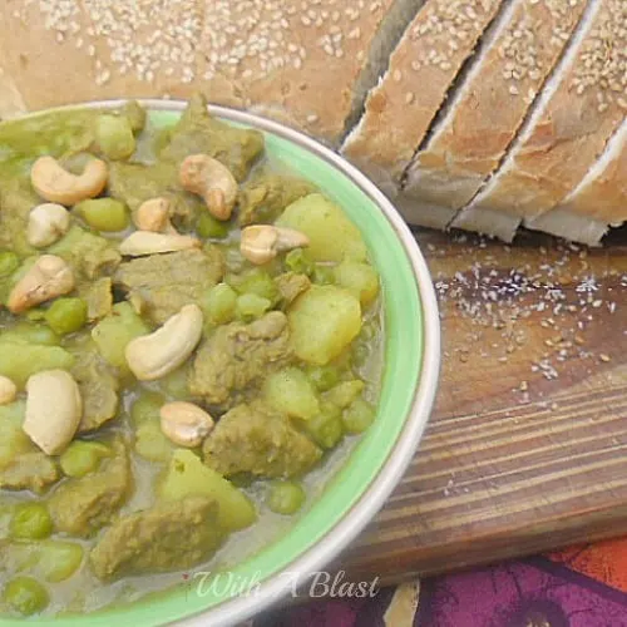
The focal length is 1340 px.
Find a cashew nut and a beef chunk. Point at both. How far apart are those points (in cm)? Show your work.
Cashew nut: at (52, 410), depth ≈ 31.4 cm
Beef chunk: at (159, 539), depth ≈ 30.7 cm
Difference in the image plane ≈ 3.9 cm
Depth difference = 31.4 - 30.7 = 0.7 cm
Total distance = sqrt(difference in the image plane^2 + depth difference^2) = sqrt(3.9^2 + 0.7^2) = 4.0 cm
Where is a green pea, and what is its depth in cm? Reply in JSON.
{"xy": [104, 213], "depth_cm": 35.3}
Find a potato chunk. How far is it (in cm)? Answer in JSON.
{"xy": [325, 230], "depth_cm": 35.4}
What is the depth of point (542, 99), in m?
0.452
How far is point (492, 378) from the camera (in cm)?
44.0
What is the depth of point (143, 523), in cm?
30.6
